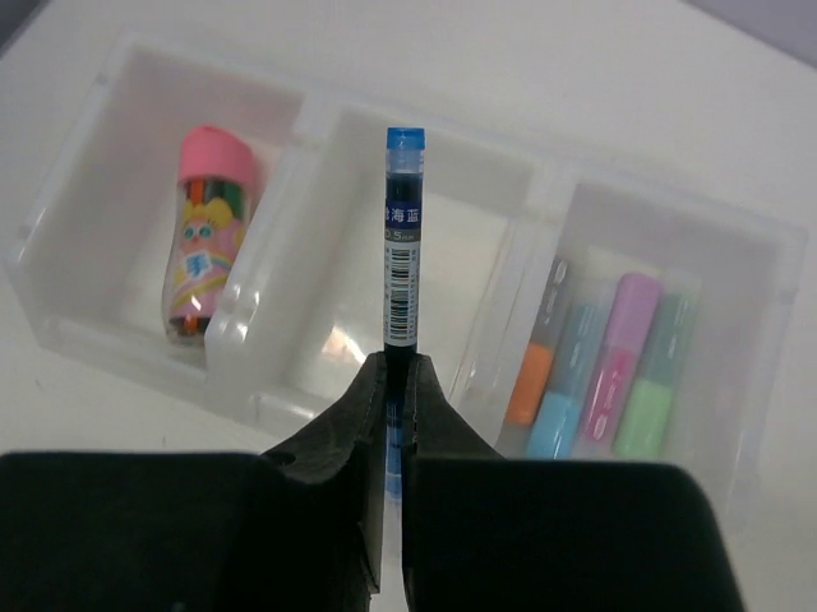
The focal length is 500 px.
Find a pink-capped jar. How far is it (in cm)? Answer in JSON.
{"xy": [217, 165], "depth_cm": 28.3}
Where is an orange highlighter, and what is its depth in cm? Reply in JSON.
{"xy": [526, 398], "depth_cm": 28.1}
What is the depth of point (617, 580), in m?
0.029
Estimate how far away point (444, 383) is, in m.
0.299
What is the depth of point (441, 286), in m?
0.310
